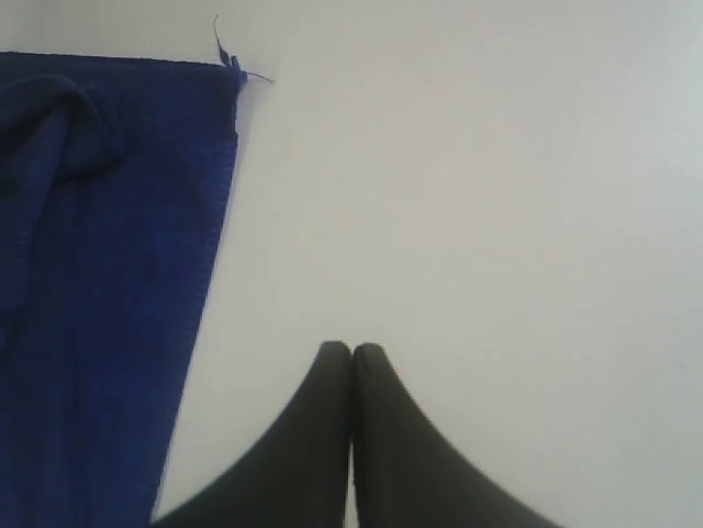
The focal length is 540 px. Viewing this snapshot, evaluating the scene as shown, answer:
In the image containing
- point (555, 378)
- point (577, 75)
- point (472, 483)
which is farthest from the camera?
point (577, 75)

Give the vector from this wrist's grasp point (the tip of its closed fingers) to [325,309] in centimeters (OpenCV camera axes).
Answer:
(-1.2, 0.2, 14.6)

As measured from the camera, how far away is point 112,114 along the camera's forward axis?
31.5cm

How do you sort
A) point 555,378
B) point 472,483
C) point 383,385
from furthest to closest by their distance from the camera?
1. point 555,378
2. point 383,385
3. point 472,483

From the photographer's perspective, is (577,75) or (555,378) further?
(577,75)

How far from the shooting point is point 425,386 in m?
0.246

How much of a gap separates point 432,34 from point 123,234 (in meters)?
0.200

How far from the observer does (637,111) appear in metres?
0.263

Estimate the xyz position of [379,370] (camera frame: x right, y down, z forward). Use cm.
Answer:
(0.5, 2.4, 10.1)

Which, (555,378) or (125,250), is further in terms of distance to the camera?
(125,250)

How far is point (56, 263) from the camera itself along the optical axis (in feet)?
0.970

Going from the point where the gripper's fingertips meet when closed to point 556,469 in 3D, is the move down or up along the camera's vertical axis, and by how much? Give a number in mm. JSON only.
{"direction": "down", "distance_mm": 63}

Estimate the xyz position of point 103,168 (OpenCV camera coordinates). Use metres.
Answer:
(-0.140, -0.041, 0.309)

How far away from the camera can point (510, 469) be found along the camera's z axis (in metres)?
0.230

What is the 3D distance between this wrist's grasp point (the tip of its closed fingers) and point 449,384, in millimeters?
136

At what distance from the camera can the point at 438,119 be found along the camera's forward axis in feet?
0.928

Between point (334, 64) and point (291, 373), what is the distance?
0.170 m

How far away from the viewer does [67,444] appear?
0.871 ft

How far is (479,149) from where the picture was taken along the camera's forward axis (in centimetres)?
27.4

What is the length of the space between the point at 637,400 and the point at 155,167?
0.263 metres

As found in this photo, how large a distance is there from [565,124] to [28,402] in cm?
30.1

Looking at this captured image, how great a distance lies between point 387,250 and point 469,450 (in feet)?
0.321

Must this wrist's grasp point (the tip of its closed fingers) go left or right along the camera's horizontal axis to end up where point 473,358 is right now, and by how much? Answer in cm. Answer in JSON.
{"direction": "right", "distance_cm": 5.6}

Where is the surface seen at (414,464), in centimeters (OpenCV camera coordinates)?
(0.9, 3.0, 7.2)

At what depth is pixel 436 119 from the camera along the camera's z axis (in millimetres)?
283

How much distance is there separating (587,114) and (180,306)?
0.225m
